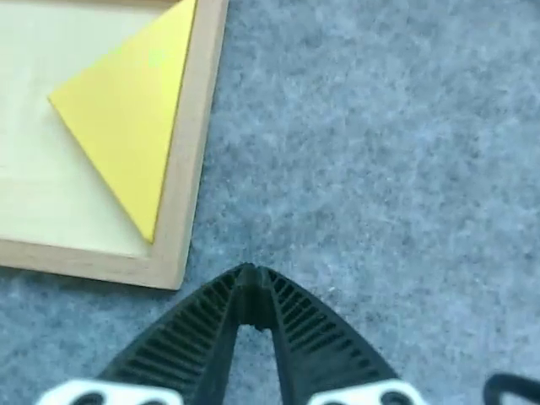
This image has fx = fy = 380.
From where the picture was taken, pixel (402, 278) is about 13 centimetres away.
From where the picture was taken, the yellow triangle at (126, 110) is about 13 centimetres away.
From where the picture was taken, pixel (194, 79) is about 14 centimetres away.
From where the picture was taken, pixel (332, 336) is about 9 centimetres away.
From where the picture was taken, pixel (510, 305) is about 13 centimetres away.
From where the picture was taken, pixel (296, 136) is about 14 centimetres away.
